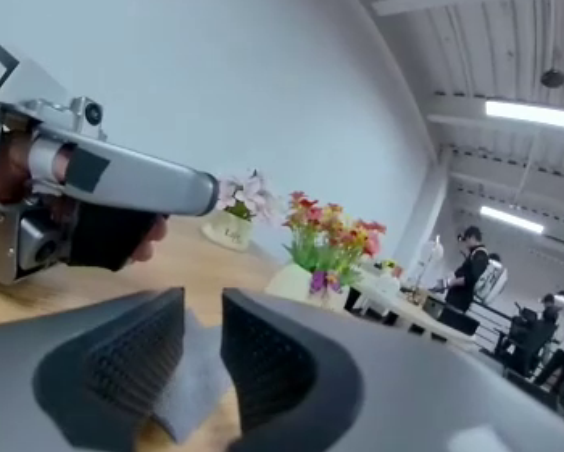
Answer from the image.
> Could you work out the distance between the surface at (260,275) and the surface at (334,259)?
7.7 inches
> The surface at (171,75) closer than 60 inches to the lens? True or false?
true
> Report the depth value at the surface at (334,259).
14.3 inches
